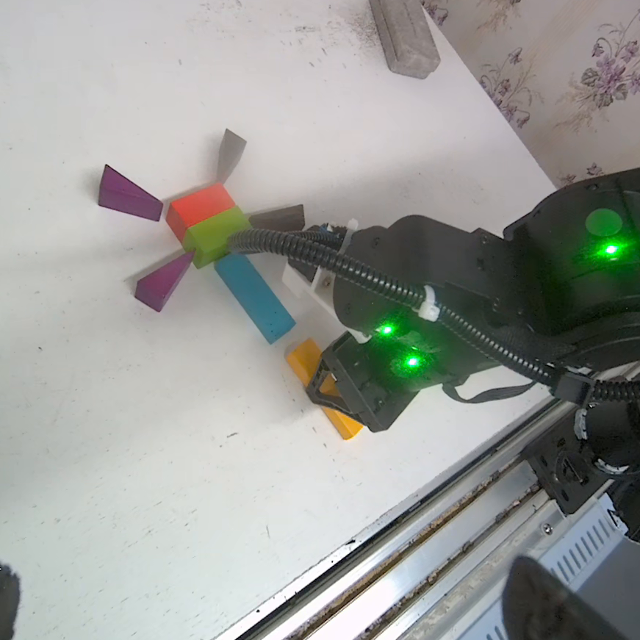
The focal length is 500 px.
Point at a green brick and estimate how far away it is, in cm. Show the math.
Location: (207, 236)
Edge pixels: (188, 251), (248, 222)
Size in pixels = sqrt((248 - 188)^2 + (251 - 222)^2) = 67 px
True size ≈ 6.5 cm
Distance from the camera = focal length * true size / size in pixels = 500 * 6.5 / 67 = 48.5 cm
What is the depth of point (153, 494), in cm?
38.2
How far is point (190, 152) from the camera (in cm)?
53.4
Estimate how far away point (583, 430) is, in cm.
53.3
